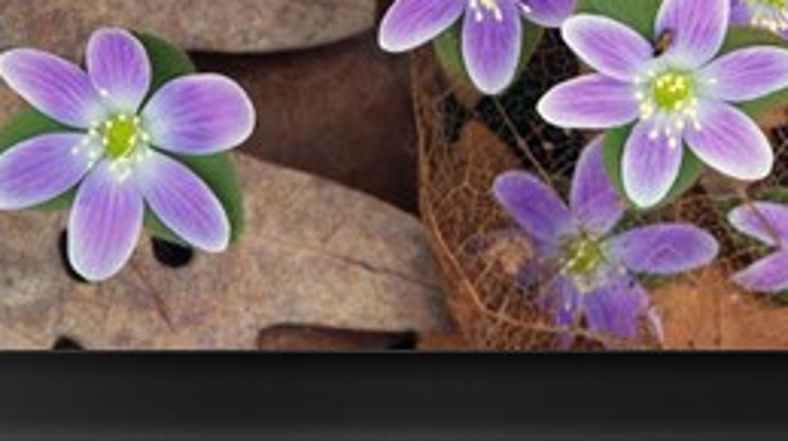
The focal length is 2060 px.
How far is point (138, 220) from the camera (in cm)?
21.0
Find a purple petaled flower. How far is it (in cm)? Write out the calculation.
Location: (117, 150)
Edge pixels: (4, 150), (238, 144)
Size in pixels = √((238 - 4)² + (150 - 144)²) = 234 px
Actual size ≈ 2.4 cm
Depth = focal length × actual size / size in pixels = 2060 × 2.4 / 234 = 21.1 cm
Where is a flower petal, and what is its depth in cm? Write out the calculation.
Location: (104, 223)
Edge pixels: (92, 278), (114, 165)
Size in pixels = √((114 - 92)² + (278 - 165)²) = 115 px
Actual size ≈ 1.2 cm
Depth = focal length × actual size / size in pixels = 2060 × 1.2 / 115 = 21.5 cm
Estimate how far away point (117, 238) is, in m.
0.210
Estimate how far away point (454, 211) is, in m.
0.216
